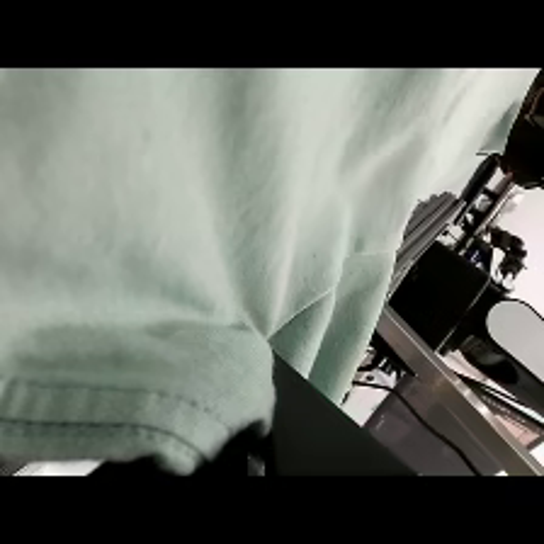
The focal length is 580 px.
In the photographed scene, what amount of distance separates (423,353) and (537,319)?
19.5 centimetres

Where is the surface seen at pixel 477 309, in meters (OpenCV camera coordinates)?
(0.231, 0.029, 0.602)

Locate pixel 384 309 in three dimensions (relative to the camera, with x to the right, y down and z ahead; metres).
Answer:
(0.107, 0.023, 0.475)

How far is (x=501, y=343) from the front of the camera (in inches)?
22.93

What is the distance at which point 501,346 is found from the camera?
58.2 centimetres

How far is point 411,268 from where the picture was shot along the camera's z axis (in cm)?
62.1

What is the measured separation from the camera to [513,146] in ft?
2.695

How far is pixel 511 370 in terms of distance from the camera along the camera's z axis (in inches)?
23.67

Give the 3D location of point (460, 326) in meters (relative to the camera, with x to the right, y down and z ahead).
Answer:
(0.216, 0.047, 0.610)

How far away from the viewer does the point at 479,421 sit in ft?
1.371

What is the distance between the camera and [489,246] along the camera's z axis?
2.530 metres

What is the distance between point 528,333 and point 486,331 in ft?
0.124

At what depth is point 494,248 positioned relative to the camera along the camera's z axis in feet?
8.368

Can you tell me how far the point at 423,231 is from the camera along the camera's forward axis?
2.027 feet
